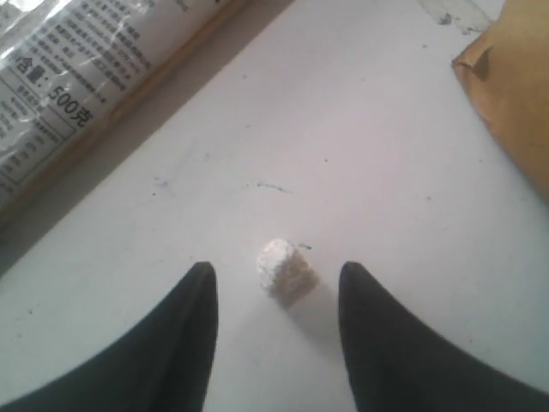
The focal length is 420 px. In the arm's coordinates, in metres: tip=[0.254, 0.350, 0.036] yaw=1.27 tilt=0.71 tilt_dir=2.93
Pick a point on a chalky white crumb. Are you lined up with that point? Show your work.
Chalky white crumb: at (286, 269)
Spot straight below the gripper: (282, 313)
Gap right in the picture ~ 0.002 m
Gap up in the picture ~ 0.013 m
Picture right, in the arm's axes = (cos(yaw), sin(yaw)) = (cos(1.27), sin(1.27)) = (0.296, 0.955)
Picture up, in the arm's axes = (-sin(yaw), cos(yaw)) = (-0.955, 0.296)
Move = gap right * picture right + gap up * picture up = 0.002 * (0.296, 0.955) + 0.013 * (-0.955, 0.296) = (-0.012, 0.006) m
Target = tip + move = (0.254, 0.350) + (-0.012, 0.006) = (0.242, 0.356) m
Length of the move = sqrt((-0.012)**2 + 0.006**2) = 0.013 m
Lined up (within 0.02 m)? 0.013 < 0.02, so yes
